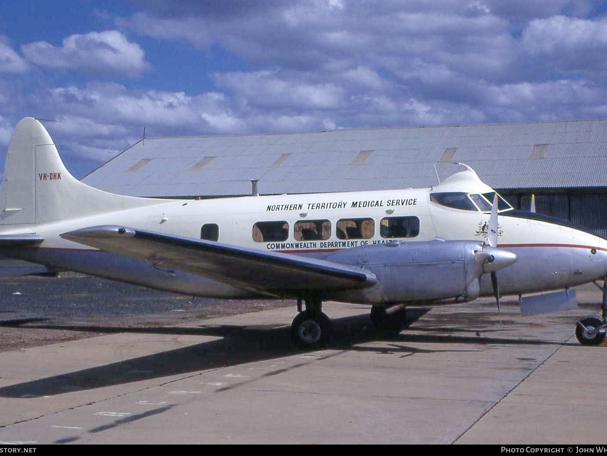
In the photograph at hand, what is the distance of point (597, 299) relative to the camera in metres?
22.6

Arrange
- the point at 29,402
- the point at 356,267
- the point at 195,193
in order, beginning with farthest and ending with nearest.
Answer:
the point at 195,193, the point at 356,267, the point at 29,402

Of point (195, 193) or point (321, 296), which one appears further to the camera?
point (195, 193)

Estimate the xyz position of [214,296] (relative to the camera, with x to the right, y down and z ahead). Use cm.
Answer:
(-174, 133, 1398)

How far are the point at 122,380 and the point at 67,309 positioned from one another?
34.6 ft

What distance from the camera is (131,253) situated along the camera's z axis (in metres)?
10.7

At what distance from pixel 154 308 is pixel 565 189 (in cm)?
2042

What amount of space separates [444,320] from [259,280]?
21.8 feet

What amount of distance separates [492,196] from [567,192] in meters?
21.2

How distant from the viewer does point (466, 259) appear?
37.2 ft

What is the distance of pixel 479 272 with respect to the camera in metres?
11.4

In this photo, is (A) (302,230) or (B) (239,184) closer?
(A) (302,230)

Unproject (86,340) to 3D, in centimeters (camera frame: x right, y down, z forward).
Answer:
(-414, 215, 1367)

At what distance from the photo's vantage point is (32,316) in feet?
57.5

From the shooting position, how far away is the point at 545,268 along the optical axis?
12303 mm

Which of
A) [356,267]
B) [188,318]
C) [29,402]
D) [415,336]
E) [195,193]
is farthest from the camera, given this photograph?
[195,193]

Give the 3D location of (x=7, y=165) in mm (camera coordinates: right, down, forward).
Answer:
(-6718, -1420, 16263)

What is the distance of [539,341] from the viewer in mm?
13013

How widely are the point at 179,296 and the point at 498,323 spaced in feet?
40.1

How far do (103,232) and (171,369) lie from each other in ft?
8.15

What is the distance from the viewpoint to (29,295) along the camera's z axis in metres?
23.8

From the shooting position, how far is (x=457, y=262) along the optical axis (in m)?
11.4
